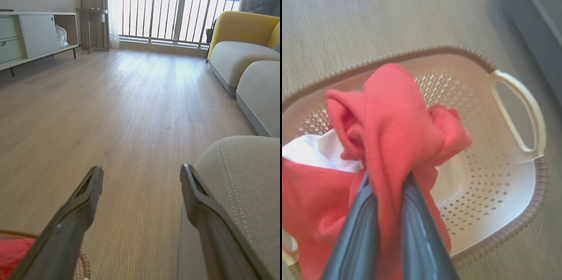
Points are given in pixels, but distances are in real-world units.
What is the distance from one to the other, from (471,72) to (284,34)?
1.311 ft

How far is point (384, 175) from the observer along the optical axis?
0.079 metres

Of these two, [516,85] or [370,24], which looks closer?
[516,85]

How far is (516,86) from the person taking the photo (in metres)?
0.228

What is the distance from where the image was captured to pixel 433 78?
282 mm

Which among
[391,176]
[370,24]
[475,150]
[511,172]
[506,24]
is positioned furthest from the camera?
[506,24]

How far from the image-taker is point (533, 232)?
0.380 meters

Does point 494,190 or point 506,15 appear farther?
point 506,15

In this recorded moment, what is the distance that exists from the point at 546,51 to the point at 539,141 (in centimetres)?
23.3

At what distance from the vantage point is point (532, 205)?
0.218m

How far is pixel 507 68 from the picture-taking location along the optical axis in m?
0.452

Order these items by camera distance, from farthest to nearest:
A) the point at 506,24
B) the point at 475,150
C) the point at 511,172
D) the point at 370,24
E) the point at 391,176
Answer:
the point at 506,24, the point at 370,24, the point at 475,150, the point at 511,172, the point at 391,176

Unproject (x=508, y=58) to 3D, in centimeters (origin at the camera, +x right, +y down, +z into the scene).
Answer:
(19.7, -18.9, 45.9)

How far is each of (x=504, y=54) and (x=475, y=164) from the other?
0.933 feet

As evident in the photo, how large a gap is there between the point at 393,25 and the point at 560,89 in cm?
36.2

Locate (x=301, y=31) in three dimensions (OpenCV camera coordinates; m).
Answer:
(-0.261, -0.238, 0.372)

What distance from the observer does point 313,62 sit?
363 millimetres

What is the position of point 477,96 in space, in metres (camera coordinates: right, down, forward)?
(0.078, -0.062, 0.283)

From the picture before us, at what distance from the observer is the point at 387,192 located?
0.245 ft

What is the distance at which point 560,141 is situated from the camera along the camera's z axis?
43.7cm

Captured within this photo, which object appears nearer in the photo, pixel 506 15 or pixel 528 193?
pixel 528 193

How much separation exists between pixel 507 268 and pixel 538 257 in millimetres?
65

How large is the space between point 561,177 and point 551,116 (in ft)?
0.427
